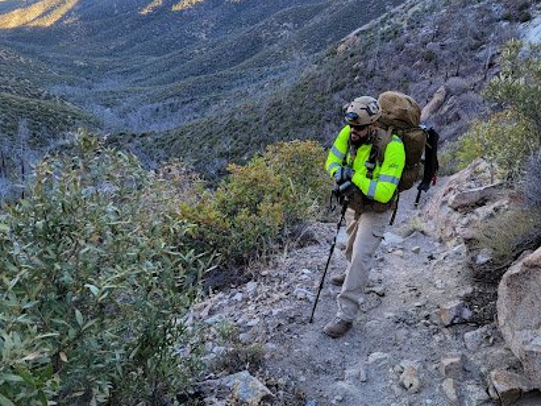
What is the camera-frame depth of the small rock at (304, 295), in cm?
469.9
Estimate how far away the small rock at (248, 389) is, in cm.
316.8
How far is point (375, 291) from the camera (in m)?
4.801
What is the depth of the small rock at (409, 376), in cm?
354.3
